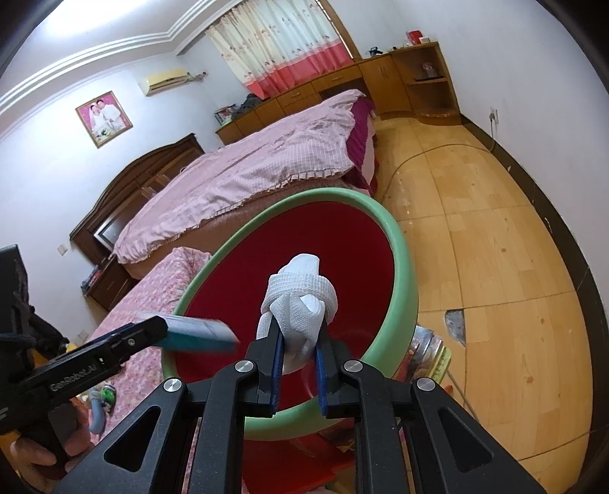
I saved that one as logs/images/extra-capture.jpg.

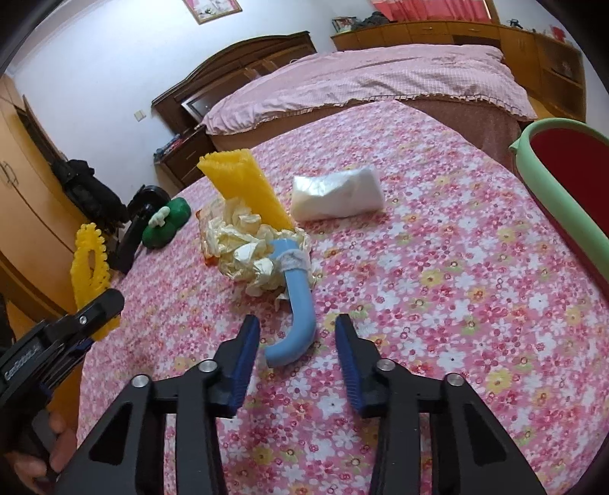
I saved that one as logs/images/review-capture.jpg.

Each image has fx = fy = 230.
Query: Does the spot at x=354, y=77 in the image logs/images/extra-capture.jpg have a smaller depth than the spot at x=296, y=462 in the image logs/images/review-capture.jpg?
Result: Nope
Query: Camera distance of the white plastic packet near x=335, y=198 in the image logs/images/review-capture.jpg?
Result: Approx. 16.0 centimetres
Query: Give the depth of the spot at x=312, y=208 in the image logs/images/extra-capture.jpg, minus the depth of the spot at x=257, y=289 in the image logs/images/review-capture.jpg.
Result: 12.2 centimetres
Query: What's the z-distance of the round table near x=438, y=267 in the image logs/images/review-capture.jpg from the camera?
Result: Approx. 11.7 centimetres
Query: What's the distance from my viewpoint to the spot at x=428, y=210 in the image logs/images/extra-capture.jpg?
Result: Approx. 100.5 centimetres
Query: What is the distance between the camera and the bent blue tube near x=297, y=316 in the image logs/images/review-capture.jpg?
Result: Approx. 11.8 centimetres
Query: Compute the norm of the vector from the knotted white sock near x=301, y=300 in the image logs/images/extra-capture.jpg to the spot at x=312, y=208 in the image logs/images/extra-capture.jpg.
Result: Approx. 17.0 centimetres
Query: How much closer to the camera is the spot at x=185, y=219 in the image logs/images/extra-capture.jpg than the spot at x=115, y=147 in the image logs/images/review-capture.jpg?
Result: 30.9 centimetres
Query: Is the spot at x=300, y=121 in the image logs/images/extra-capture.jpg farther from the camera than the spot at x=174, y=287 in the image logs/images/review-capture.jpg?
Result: Yep
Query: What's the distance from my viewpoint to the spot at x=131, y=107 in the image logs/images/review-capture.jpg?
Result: Approx. 127.7 centimetres
